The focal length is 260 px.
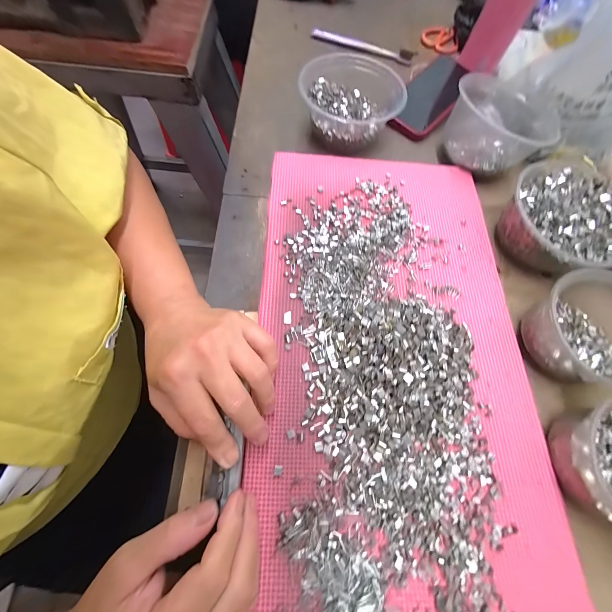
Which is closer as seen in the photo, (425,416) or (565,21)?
(425,416)

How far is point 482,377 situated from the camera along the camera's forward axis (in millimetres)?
257

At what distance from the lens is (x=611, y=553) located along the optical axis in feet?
0.742

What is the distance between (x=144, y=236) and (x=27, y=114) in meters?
0.103

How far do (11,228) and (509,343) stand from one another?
0.411 meters

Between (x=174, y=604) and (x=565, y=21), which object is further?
(x=565, y=21)

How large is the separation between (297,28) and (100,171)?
18.89 inches

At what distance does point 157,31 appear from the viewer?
48.7 cm

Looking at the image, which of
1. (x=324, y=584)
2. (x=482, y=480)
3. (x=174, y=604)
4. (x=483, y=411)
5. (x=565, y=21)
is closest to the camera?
(x=174, y=604)

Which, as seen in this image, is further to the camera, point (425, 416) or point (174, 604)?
point (425, 416)

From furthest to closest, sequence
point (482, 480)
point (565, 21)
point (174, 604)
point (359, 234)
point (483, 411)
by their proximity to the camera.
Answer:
point (565, 21) → point (359, 234) → point (483, 411) → point (482, 480) → point (174, 604)

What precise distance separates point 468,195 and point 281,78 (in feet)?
1.106

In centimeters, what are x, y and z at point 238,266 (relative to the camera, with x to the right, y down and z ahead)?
(-7.7, -4.5, 29.5)

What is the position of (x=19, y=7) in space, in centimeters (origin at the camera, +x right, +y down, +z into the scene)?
(-50.7, -52.8, 46.1)

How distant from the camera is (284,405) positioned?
0.235 m

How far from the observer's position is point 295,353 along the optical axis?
9.87 inches

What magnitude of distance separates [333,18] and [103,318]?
69.5cm

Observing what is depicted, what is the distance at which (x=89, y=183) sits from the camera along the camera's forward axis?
0.213 meters

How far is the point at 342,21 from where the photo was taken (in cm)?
53.1

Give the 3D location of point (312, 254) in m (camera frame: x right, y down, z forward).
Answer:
(0.007, -0.057, 0.288)

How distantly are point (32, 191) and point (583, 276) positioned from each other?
0.439 m

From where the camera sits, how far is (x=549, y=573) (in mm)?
208

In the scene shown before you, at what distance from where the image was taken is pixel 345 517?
0.207 metres
